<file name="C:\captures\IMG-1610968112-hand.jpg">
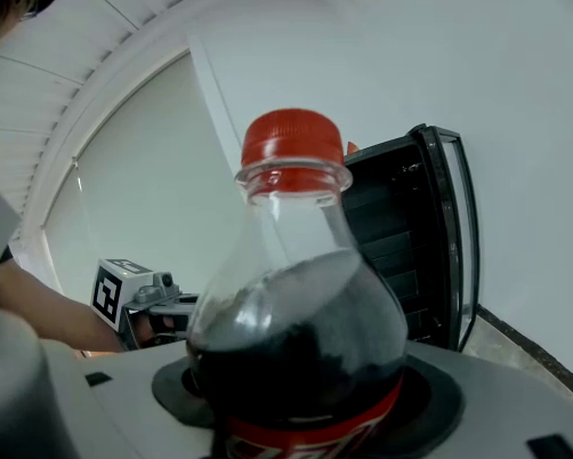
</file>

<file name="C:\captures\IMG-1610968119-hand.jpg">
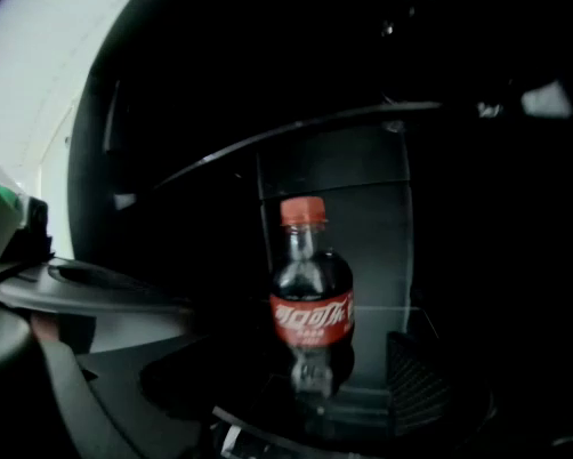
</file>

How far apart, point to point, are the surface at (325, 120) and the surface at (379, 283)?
26.3 cm
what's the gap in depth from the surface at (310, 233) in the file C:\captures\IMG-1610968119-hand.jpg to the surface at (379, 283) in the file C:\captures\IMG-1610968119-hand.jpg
14.4 cm
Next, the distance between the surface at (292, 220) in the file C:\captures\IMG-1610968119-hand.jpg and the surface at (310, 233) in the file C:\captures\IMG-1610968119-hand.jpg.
1.5 cm
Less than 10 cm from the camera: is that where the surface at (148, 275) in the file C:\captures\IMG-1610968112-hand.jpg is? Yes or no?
no
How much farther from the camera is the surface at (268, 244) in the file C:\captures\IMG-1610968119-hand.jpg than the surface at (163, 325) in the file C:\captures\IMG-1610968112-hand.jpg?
19.2 cm
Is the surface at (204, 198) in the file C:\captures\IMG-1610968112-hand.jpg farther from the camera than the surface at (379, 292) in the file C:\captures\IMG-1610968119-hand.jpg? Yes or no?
yes
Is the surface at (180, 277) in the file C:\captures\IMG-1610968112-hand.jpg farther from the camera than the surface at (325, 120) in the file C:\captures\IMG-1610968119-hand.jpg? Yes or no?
yes
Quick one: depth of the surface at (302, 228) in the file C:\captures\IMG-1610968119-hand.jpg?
10.8 cm
